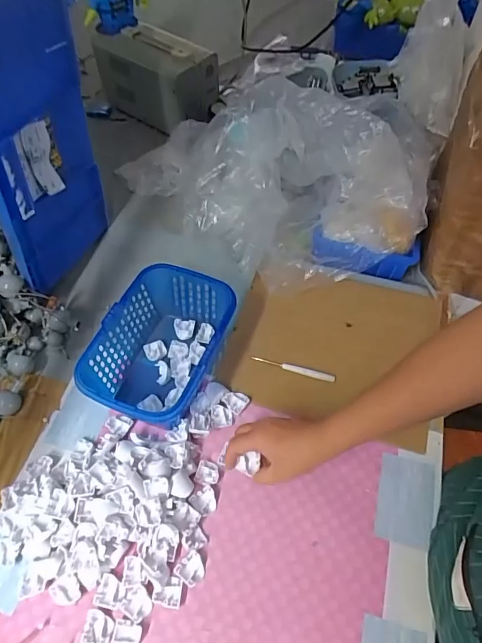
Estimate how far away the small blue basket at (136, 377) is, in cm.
63.9
